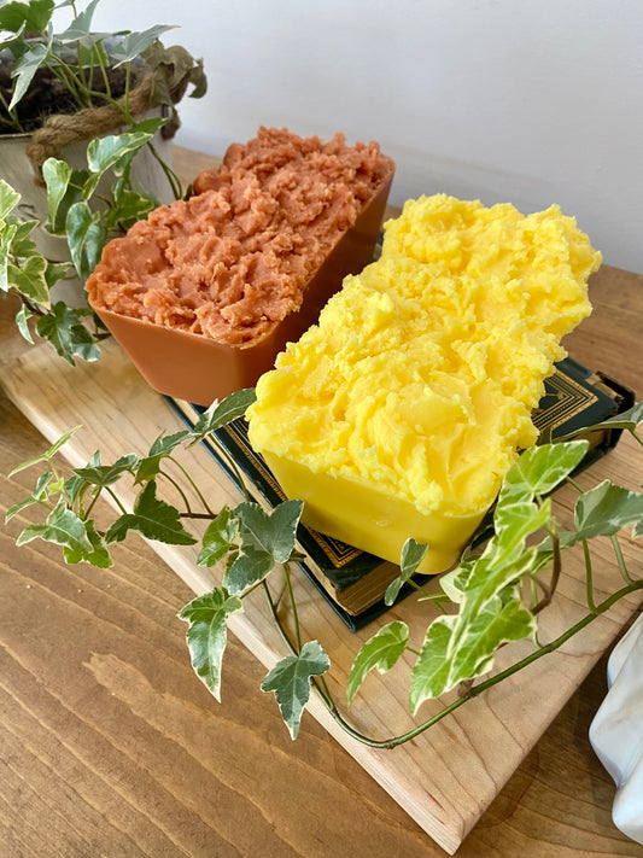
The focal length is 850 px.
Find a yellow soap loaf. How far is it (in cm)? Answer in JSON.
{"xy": [425, 375], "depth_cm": 42.6}
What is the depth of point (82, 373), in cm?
58.1
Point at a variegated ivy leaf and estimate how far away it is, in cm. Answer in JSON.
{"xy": [471, 648], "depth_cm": 32.5}
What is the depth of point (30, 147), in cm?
51.4
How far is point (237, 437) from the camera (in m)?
0.505
